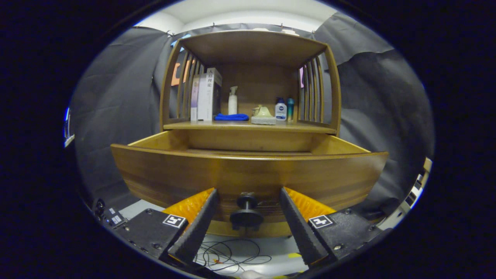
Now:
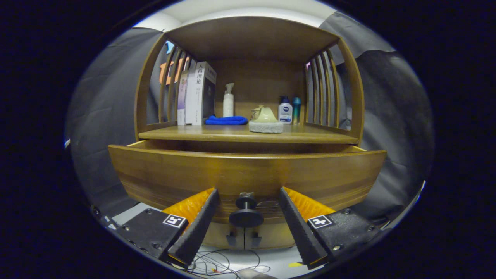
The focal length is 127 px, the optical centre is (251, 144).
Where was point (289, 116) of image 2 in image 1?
[284, 114]
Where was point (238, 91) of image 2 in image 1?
[241, 93]
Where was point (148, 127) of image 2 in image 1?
[169, 121]
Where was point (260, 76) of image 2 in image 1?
[259, 80]
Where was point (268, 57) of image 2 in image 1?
[266, 63]
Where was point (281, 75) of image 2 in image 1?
[277, 79]
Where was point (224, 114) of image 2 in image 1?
[230, 112]
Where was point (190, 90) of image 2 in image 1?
[202, 92]
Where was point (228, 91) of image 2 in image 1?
[233, 93]
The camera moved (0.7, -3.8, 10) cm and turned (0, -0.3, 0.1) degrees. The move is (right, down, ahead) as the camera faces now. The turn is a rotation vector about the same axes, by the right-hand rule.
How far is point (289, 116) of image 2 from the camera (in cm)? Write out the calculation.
Same point in image 1: (284, 114)
Lens distortion: too large to triangulate
Depth by eye ≈ 53.0 cm
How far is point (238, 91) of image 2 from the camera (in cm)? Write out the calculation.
Same point in image 1: (241, 93)
Lens distortion: too large to triangulate
Depth by eye ≈ 53.2 cm
